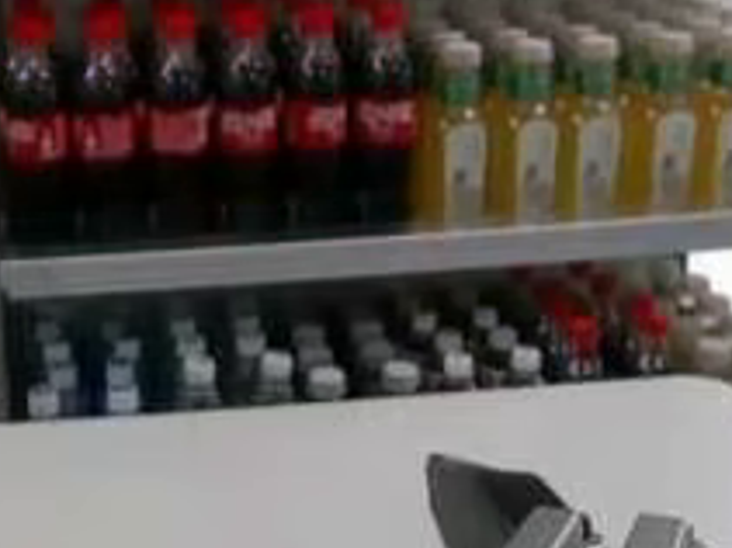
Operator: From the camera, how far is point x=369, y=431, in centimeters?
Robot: 62.2
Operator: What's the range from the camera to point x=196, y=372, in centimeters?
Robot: 118.9
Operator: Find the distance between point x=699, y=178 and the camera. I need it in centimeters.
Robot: 128.6
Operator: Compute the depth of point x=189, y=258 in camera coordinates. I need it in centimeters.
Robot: 113.8
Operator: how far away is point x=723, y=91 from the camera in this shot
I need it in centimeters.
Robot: 126.8
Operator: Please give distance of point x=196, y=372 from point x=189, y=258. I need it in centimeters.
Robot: 12.9
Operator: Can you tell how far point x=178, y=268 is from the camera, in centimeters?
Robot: 114.0
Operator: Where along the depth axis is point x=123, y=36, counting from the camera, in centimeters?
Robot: 111.1
